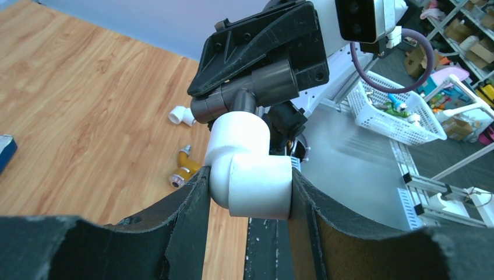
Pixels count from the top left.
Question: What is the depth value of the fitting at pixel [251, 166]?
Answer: 12 cm

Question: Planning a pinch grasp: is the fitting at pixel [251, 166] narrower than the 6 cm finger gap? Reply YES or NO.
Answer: YES

